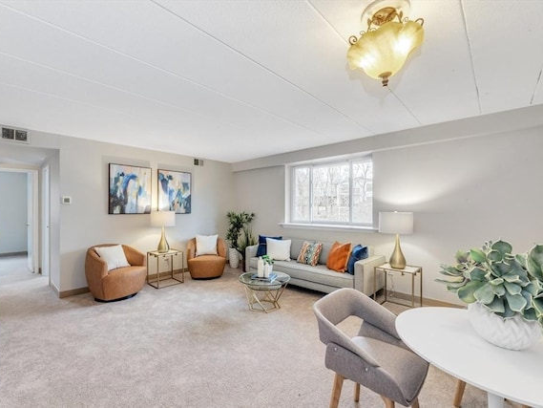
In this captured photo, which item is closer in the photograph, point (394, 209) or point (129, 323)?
point (129, 323)

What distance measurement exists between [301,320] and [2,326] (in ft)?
11.3

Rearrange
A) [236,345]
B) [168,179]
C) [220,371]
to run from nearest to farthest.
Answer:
1. [220,371]
2. [236,345]
3. [168,179]

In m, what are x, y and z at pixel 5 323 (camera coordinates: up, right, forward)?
(-1.40, -3.12, 3.03)

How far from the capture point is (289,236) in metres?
5.30

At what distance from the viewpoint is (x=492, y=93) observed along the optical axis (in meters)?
2.55

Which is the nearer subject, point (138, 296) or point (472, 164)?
point (472, 164)

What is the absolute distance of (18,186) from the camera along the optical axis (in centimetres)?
714

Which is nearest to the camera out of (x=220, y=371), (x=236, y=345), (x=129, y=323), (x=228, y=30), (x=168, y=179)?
(x=228, y=30)

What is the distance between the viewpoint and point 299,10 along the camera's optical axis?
4.70 ft

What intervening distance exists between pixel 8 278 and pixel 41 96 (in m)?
4.39

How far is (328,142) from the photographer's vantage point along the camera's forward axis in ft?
14.6

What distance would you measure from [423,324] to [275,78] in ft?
6.65

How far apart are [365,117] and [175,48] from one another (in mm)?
2287

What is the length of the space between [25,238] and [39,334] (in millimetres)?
6218

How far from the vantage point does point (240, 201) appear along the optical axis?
6.32m

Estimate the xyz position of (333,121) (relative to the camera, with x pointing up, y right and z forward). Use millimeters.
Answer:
(1045, 790, 3347)

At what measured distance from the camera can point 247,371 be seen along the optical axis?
2.21 meters

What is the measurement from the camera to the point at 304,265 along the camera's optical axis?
4.35 meters

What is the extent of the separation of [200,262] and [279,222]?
1.76 metres

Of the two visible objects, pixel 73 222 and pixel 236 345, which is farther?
pixel 73 222

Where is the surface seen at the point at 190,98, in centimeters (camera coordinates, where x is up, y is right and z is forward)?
(104, -80, 258)

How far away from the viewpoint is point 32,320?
3.11m
